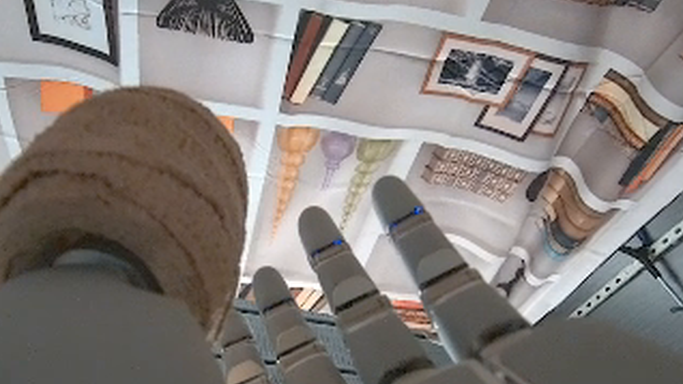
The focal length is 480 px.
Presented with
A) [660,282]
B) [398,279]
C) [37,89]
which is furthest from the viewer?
[660,282]

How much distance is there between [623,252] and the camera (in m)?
1.91

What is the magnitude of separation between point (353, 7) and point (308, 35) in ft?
0.19

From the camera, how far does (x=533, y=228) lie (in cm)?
88.2

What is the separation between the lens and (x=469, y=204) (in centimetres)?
80.7

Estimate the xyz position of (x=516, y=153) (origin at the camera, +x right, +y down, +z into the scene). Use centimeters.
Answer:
(23.9, -4.3, 75.1)

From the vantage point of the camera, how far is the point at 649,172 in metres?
0.78

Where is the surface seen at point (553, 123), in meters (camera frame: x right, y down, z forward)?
(0.277, -0.077, 0.732)

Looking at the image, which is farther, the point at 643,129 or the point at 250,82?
the point at 643,129

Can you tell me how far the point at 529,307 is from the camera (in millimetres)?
962

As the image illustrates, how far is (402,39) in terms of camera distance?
0.63 meters

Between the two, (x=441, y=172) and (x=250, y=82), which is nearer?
(x=250, y=82)

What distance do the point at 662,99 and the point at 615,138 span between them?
0.218ft

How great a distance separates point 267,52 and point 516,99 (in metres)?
0.33

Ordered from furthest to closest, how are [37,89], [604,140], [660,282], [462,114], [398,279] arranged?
1. [660,282]
2. [398,279]
3. [604,140]
4. [462,114]
5. [37,89]

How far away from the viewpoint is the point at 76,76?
1.929 ft

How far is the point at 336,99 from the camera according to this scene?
2.182 feet

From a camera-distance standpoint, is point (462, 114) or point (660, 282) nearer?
point (462, 114)

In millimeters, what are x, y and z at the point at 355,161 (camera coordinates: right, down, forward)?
(14, -36, 727)

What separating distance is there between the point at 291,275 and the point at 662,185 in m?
0.58

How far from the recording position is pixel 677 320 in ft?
5.51

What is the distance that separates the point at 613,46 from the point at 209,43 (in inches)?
19.83

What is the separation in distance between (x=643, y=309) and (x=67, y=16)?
1.90 meters
